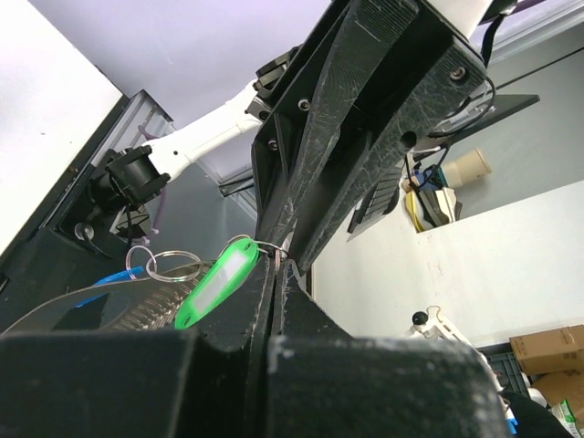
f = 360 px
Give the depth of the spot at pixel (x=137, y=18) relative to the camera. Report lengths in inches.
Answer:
26.7 in
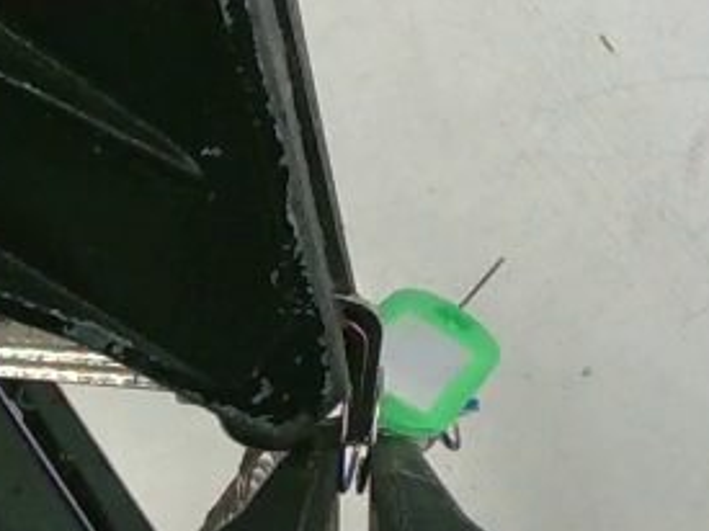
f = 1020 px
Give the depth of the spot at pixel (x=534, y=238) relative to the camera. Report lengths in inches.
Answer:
20.9 in
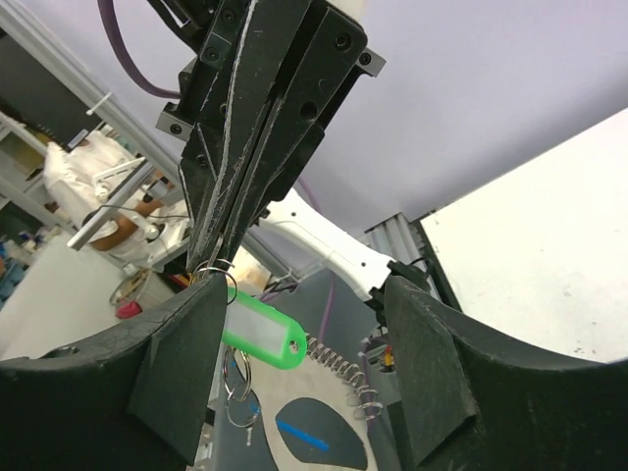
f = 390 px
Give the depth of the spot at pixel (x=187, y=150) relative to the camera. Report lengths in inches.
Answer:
7.6 in
